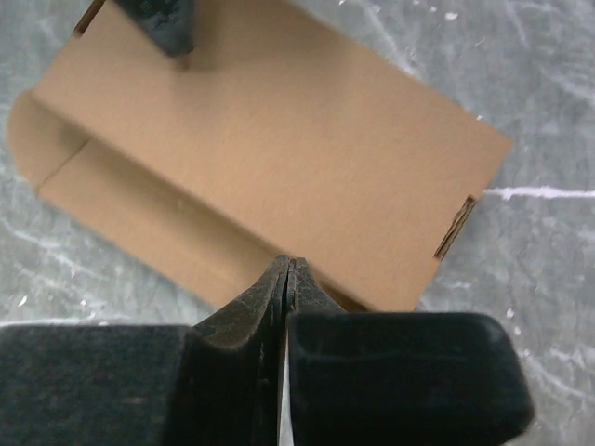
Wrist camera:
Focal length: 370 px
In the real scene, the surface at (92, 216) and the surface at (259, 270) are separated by 3.6 inches, point to point.
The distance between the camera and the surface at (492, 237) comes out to 8.1 inches.
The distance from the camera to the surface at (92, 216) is 7.3 inches.
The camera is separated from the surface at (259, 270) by 7.3 inches.
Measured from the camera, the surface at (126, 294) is 7.9 inches away.
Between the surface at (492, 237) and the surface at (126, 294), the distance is 8.1 inches.
